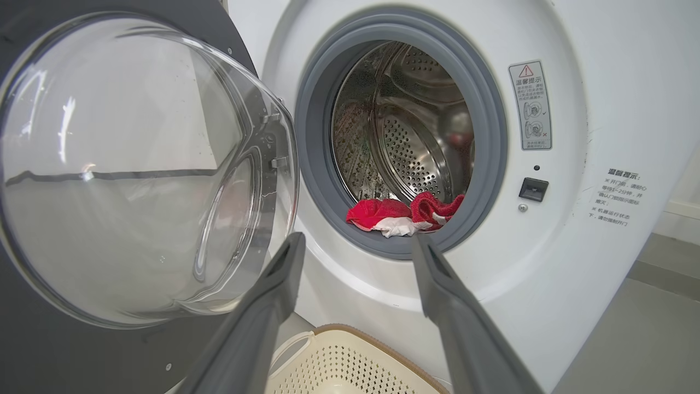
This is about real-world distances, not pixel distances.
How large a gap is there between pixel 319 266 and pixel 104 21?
1.450 ft

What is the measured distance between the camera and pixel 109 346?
0.21 meters

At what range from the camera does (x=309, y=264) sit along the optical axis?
1.781 ft

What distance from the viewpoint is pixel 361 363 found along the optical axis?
479 mm

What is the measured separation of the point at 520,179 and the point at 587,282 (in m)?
0.12

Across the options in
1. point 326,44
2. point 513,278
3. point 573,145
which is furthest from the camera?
point 326,44

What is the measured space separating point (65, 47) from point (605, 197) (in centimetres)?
43.6

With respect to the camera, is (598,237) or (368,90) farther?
(368,90)

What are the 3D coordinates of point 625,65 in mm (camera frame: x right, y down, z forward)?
(207, -97, 184)

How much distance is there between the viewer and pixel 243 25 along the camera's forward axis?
434 millimetres

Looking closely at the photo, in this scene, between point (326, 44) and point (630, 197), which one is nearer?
point (630, 197)

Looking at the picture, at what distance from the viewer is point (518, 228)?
0.941 feet

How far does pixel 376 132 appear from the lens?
71.3cm

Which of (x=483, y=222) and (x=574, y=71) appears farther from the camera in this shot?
(x=483, y=222)

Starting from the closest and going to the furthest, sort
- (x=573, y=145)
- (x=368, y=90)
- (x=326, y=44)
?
(x=573, y=145)
(x=326, y=44)
(x=368, y=90)

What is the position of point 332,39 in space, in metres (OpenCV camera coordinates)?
(-0.018, -0.210, 0.354)

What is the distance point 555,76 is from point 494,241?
17.8 centimetres

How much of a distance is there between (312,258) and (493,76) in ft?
1.37

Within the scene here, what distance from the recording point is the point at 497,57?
0.812 ft

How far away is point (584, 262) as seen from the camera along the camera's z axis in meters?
0.24

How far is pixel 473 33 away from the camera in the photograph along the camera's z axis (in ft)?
0.83

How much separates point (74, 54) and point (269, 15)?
281 millimetres

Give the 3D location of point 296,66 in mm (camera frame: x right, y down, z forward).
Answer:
(-75, -201, 411)
